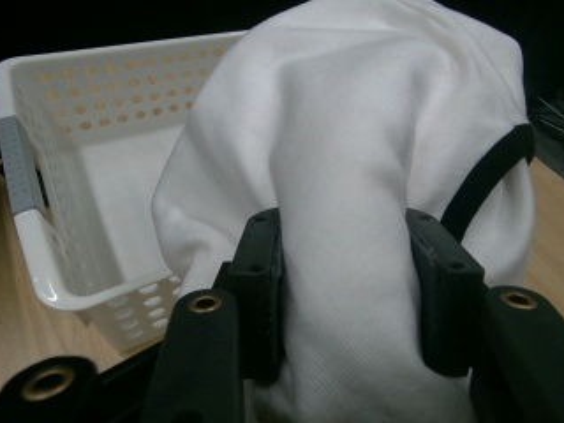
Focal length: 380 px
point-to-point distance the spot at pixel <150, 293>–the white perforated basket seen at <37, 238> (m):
0.06
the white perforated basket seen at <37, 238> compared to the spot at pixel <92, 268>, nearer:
white perforated basket seen at <37, 238>
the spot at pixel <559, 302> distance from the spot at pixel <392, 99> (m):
0.30
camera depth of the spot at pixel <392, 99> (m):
0.09
